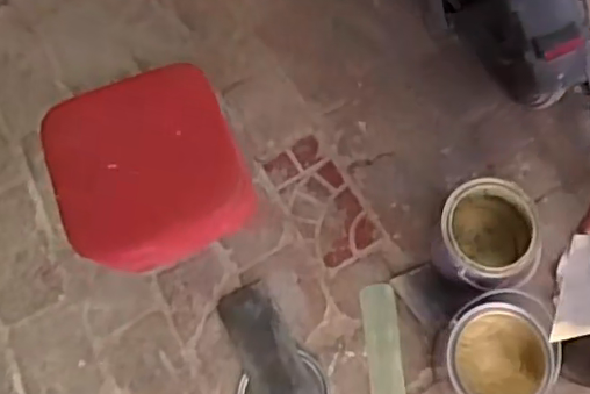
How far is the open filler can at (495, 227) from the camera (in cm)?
111.5
